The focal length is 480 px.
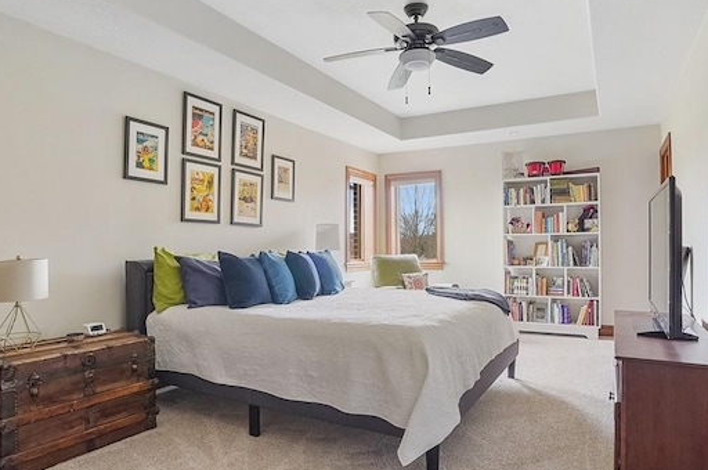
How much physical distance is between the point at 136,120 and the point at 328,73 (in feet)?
5.95

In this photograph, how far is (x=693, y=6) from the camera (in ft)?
8.75

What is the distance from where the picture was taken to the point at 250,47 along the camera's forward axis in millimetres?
3566

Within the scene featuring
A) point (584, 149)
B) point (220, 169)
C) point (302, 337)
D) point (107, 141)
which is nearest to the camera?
point (302, 337)

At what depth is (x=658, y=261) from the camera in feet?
8.42

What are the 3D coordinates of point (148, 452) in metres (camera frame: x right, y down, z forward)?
(-1.07, 1.14, 2.48)

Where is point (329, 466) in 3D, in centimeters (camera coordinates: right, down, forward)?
(-12, 113, 233)

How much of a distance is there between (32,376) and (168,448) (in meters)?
0.76

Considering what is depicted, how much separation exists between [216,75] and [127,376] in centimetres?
224

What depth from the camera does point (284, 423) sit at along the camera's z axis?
289cm

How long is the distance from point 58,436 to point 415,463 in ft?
5.83

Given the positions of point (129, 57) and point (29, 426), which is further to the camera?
point (129, 57)

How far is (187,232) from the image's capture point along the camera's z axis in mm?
3858

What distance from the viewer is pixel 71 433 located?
241 centimetres

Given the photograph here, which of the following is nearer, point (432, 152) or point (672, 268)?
point (672, 268)

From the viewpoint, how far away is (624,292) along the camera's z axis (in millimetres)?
5511

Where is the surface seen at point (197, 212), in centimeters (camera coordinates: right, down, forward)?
(-128, -19, 391)

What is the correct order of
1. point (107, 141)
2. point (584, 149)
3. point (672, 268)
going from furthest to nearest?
point (584, 149) > point (107, 141) > point (672, 268)

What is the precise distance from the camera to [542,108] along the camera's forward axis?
523cm

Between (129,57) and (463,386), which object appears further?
(129,57)

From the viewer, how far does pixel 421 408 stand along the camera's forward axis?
7.02 ft

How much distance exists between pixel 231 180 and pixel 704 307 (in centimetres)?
359

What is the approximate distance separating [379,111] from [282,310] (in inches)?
126
